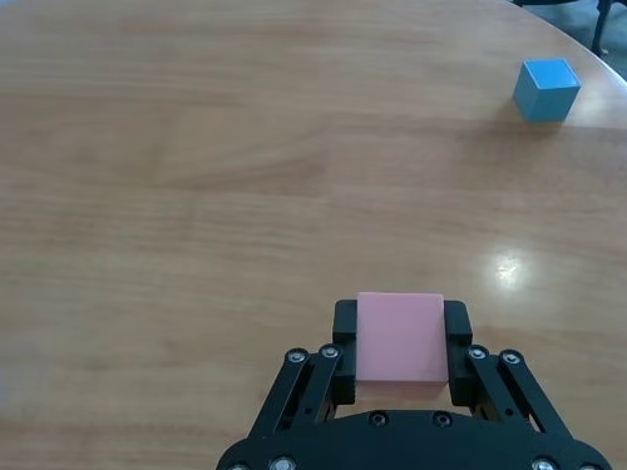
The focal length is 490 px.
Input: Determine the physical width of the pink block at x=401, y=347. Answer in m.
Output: 0.028 meters, roughly.
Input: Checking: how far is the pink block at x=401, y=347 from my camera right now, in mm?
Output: 156 millimeters, roughly.
